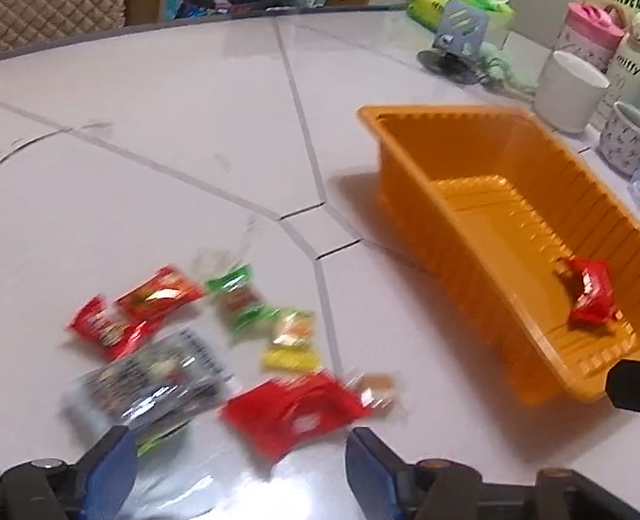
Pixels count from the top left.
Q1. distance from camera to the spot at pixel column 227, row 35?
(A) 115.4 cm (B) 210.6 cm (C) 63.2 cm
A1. C

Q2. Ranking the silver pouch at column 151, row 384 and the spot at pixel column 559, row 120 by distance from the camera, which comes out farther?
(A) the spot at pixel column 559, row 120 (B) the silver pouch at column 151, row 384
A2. A

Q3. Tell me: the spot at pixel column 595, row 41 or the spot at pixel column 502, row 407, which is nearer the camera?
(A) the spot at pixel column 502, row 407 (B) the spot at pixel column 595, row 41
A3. A

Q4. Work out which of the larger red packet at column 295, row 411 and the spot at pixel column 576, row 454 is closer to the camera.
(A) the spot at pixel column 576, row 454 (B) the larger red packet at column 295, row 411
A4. B

